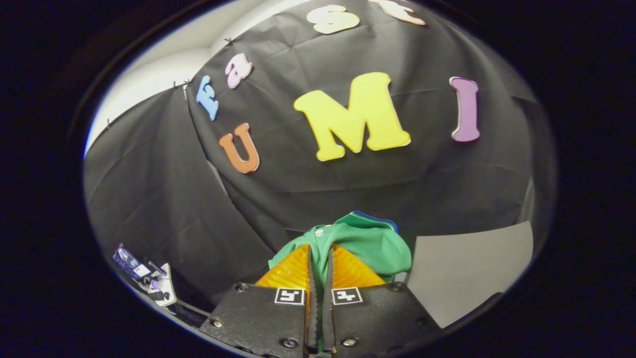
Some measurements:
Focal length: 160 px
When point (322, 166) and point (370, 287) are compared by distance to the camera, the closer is point (370, 287).
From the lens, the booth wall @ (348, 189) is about seventy centimetres away.
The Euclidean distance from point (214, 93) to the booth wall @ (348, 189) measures one hundred one centimetres.
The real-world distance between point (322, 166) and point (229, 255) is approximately one hundred ten centimetres.
